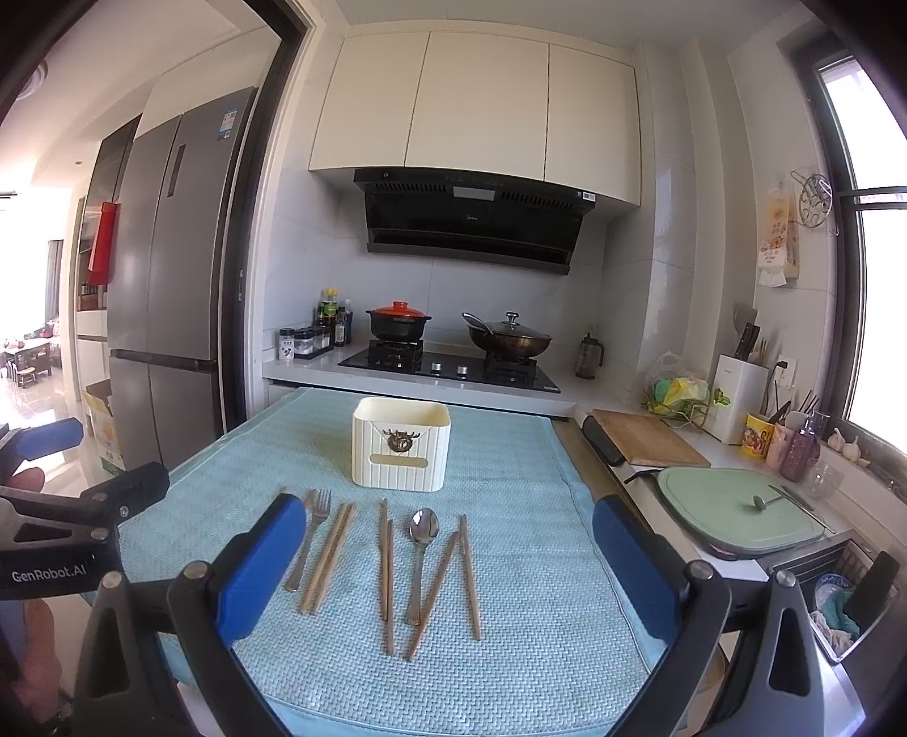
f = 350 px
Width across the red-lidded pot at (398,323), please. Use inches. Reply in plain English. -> The red-lidded pot at (398,323) has a width of 7.9 in.
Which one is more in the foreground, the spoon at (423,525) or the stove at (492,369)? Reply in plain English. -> Between the spoon at (423,525) and the stove at (492,369), the one that comes first in depth is the spoon.
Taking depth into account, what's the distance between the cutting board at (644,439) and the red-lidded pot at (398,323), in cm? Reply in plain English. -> The straight-line distance between the cutting board at (644,439) and the red-lidded pot at (398,323) is 88.5 cm.
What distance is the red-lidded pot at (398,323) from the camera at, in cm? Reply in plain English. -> In this image, the depth of the red-lidded pot at (398,323) is roughly 121.9 cm.
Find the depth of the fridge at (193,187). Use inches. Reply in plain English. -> The z-distance from the camera to the fridge at (193,187) is 32.9 in.
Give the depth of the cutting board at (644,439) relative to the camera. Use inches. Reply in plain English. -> The cutting board at (644,439) has a depth from the camera of 27.4 in.
